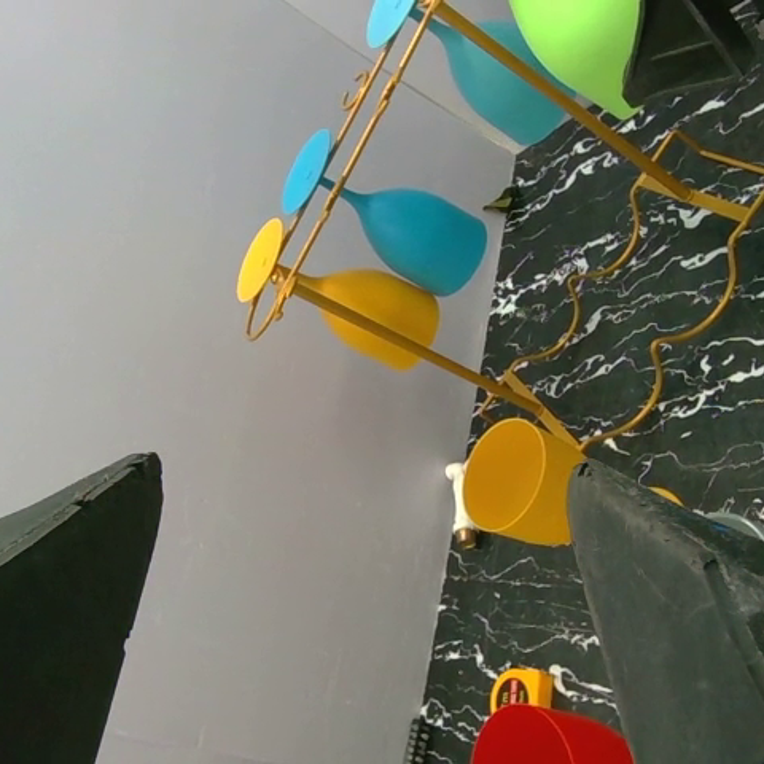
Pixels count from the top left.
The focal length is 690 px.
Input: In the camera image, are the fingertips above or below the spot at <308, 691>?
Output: In the camera image, the fingertips are above the spot at <308, 691>.
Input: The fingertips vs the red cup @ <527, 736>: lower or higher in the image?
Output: In the image, the fingertips appear higher than the red cup @ <527, 736>.
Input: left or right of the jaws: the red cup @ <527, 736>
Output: Right, no doubt.
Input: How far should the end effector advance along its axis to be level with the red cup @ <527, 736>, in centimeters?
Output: 2.2 cm or so.
